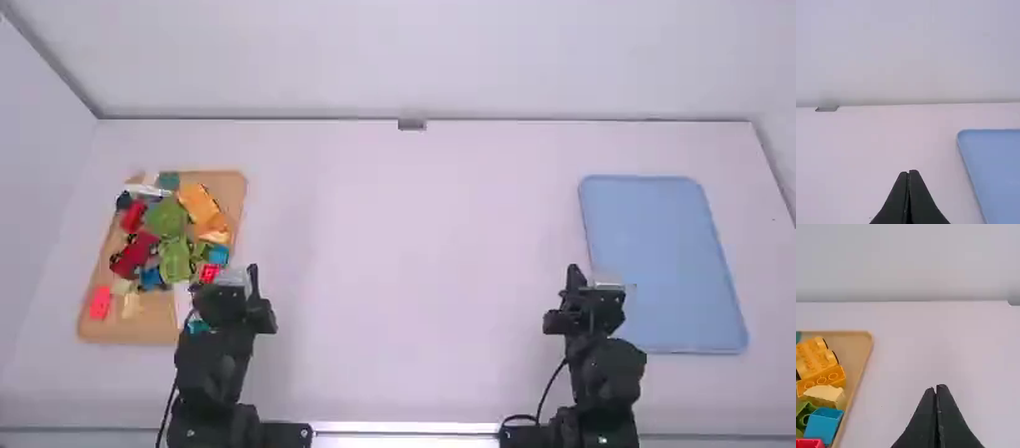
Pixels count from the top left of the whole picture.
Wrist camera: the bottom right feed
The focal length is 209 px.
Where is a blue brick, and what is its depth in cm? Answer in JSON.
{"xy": [823, 426], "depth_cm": 24.0}
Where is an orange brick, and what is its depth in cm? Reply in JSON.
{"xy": [829, 376], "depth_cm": 31.0}
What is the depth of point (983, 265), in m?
0.550
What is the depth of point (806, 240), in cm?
50.3
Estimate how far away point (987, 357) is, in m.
0.384
